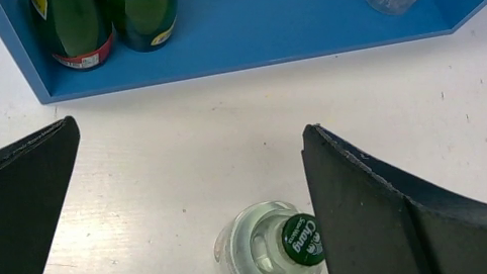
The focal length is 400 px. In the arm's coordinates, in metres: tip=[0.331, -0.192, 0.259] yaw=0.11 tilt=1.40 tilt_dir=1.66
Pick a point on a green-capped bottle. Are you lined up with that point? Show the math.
Green-capped bottle: pixel (70, 11)
Where the gripper would land, going straight down: (158, 233)
Error right in the image ~ -0.093 m
Error up in the image ~ 0.162 m
Image right, in the arm's axes = (cos(yaw), sin(yaw)) = (cos(0.11), sin(0.11)) = (0.994, 0.110)
Image up, in the arm's axes = (-sin(yaw), cos(yaw)) = (-0.110, 0.994)
Move = error right * image right + error up * image up = -0.093 * (0.994, 0.110) + 0.162 * (-0.110, 0.994) = (-0.110, 0.151) m
Goal = tip + move = (0.331, -0.192) + (-0.110, 0.151) = (0.221, -0.041) m
Distance to move = sqrt((-0.110)**2 + 0.151**2) = 0.187 m
Lined up (within 0.02 m)? 0.187 >= 0.02, so no
